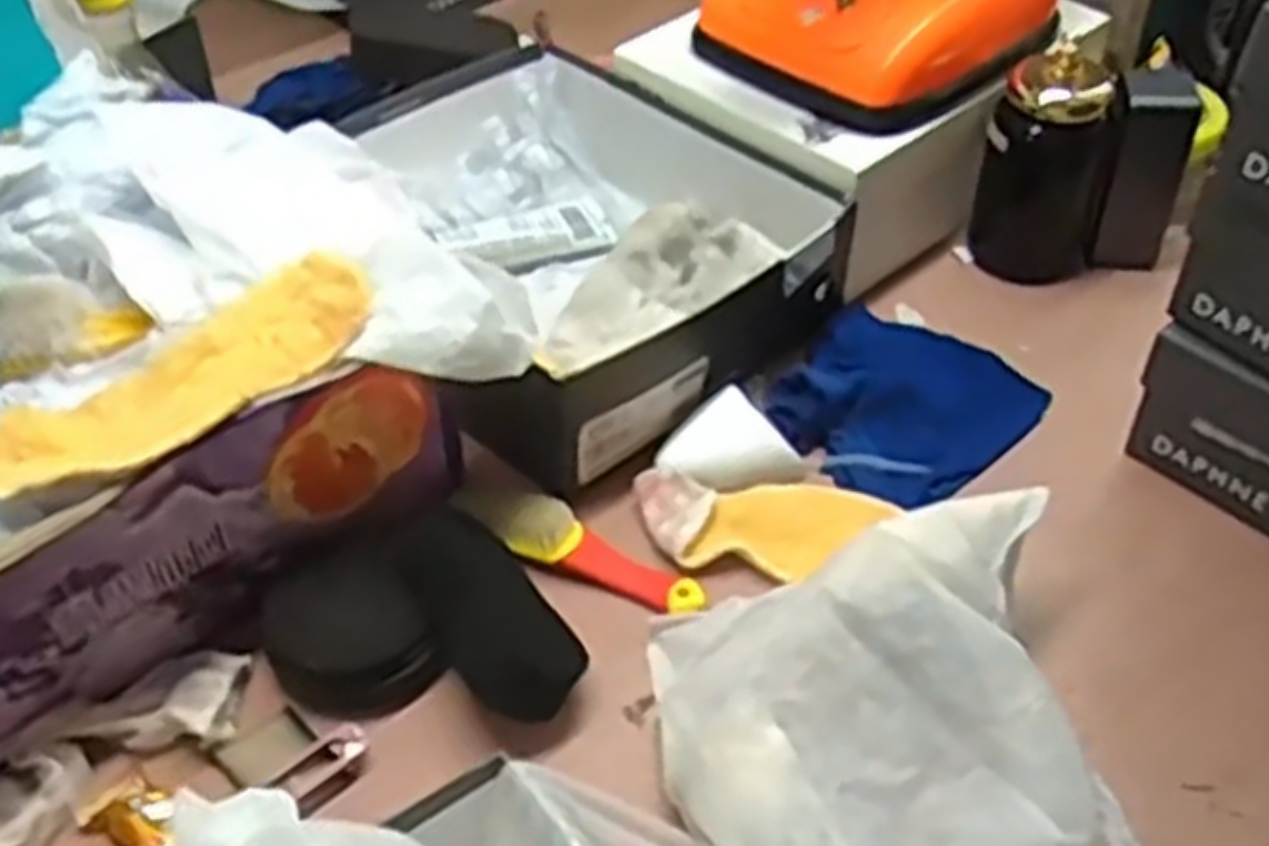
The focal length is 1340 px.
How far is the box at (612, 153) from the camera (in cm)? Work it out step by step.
Opposite edges: (447, 387), (853, 221)
True span across the line of sight: about 29.3 cm
Apparent span = sqrt((853 - 447)^2 + (387 - 221)^2) = 439 px
Distance = focal length * true span / apparent span = 1340 * 29.3 / 439 = 89.4 cm
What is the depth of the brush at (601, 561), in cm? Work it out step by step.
Opposite edges: (506, 517), (706, 605)
True span across the line of sight: about 12.2 cm
Apparent span = sqrt((706 - 506)^2 + (605 - 517)^2) = 219 px
Distance = focal length * true span / apparent span = 1340 * 12.2 / 219 = 74.6 cm
